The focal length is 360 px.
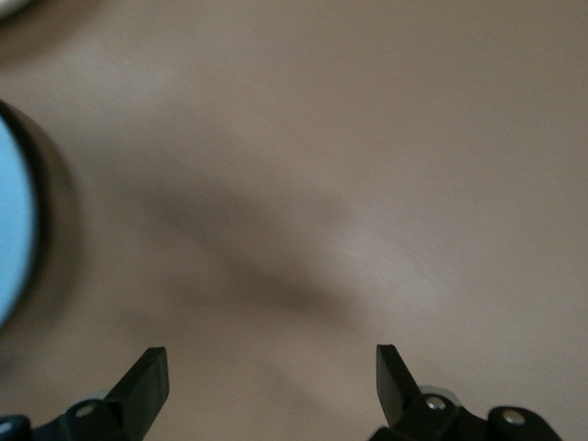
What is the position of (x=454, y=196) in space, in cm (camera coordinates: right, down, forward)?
(9.5, -1.6, 21.3)

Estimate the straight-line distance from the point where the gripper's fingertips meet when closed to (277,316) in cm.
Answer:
4.9

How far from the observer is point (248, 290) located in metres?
0.21

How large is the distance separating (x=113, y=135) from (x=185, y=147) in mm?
45

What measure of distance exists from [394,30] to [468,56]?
4.7cm

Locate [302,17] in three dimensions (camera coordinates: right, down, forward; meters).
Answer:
(0.004, -0.125, 0.216)

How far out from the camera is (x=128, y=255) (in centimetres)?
21.4

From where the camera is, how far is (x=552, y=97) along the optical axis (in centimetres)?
21.2

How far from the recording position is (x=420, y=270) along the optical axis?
21.2cm

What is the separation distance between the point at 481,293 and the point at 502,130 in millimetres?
99

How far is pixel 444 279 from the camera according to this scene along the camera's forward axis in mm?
212

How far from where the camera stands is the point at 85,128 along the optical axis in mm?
216

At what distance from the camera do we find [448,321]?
8.33 inches

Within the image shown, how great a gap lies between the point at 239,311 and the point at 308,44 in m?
0.17

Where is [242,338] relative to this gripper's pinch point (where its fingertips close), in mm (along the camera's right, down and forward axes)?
(-22, 10, 49)

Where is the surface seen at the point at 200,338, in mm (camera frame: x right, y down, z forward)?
(-57, 70, 213)

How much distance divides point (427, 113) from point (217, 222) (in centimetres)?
14.3

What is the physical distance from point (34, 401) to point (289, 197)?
0.652 ft

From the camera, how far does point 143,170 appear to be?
21.5 cm

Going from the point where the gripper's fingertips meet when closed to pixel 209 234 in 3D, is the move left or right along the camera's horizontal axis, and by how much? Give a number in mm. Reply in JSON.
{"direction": "left", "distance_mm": 42}

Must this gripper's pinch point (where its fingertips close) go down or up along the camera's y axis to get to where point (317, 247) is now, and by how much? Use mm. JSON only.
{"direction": "up", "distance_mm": 44}

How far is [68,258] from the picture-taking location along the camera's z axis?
8.44 inches
